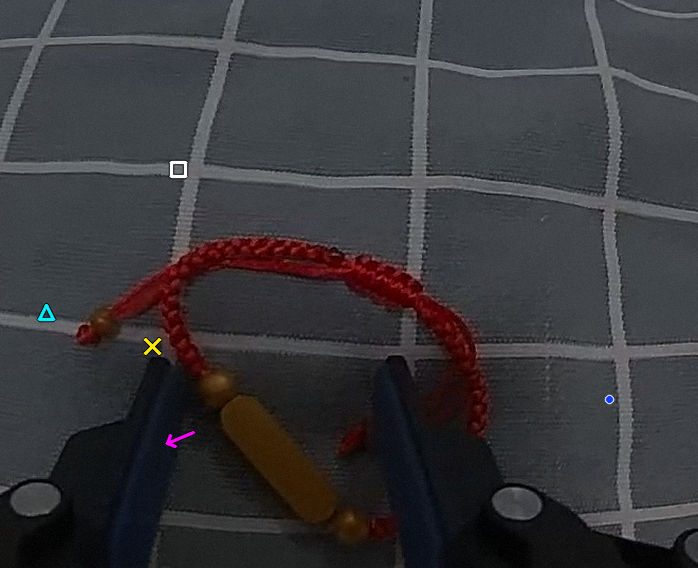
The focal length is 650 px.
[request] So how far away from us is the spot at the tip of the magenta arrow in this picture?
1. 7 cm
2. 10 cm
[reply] 2
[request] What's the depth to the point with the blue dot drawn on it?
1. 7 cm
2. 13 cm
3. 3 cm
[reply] 2
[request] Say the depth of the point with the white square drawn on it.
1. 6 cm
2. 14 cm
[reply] 2
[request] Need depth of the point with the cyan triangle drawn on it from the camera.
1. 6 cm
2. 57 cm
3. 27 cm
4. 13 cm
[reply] 4
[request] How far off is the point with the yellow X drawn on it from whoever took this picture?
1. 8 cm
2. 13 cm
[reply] 2
